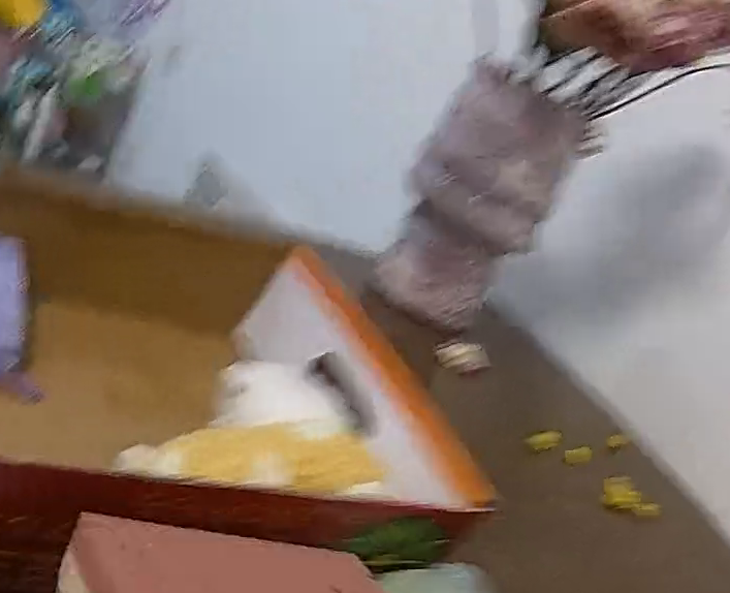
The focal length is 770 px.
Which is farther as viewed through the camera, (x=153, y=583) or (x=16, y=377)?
(x=16, y=377)

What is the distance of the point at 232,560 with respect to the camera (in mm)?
192

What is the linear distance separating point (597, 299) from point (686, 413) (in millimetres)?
168

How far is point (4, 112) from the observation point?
2127 mm

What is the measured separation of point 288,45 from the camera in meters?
1.462

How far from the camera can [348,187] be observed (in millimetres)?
1241

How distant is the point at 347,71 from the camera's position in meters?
1.299

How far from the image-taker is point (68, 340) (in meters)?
0.385

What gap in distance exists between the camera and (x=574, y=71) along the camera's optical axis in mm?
630

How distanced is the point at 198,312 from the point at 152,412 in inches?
4.10

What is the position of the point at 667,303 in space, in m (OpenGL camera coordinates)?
(0.318, 0.005, -0.769)

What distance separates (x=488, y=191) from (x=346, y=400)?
1.114 feet

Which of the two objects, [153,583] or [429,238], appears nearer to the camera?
[153,583]

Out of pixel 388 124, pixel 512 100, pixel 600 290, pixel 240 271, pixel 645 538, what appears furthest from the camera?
pixel 388 124

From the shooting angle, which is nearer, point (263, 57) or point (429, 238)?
point (429, 238)

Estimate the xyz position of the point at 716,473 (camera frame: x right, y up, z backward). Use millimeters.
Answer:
(349, -153, -686)

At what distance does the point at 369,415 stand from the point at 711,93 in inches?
24.35

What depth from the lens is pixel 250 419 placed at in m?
0.326

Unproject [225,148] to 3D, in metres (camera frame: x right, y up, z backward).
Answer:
(-0.279, 0.314, -1.576)

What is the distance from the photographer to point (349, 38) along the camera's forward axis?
131.6 cm

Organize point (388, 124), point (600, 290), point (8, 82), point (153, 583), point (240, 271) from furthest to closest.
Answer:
1. point (8, 82)
2. point (388, 124)
3. point (600, 290)
4. point (240, 271)
5. point (153, 583)

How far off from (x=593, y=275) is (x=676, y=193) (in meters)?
0.137

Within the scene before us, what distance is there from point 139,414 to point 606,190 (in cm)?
65.5
